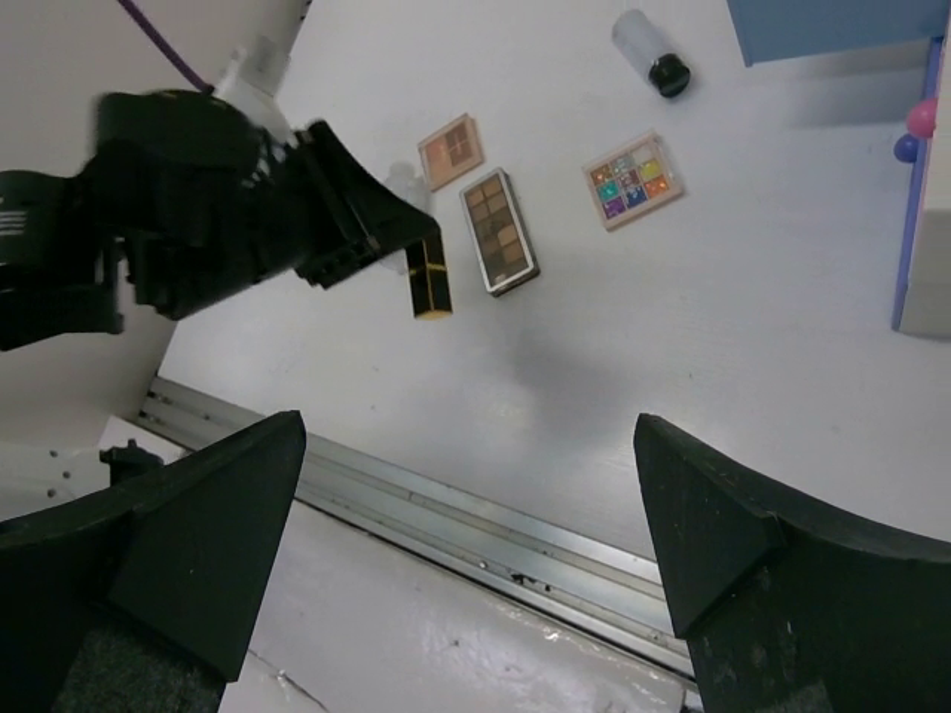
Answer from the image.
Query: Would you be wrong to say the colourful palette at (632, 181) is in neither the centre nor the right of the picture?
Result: Yes
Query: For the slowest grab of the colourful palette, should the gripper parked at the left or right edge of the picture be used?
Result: Left
